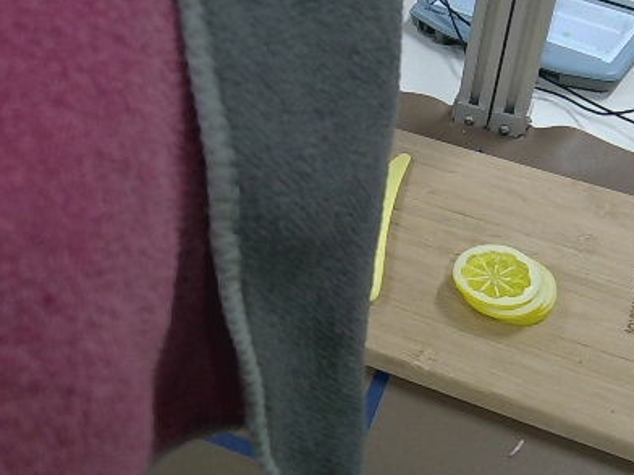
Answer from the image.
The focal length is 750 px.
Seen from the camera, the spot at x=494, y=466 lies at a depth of 432 mm.
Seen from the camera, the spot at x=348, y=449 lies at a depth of 177 mm.
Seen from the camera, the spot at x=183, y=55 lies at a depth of 132 mm.
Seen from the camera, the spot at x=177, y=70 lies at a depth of 130 mm.
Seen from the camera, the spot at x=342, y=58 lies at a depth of 149 mm.
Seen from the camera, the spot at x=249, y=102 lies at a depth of 141 mm.
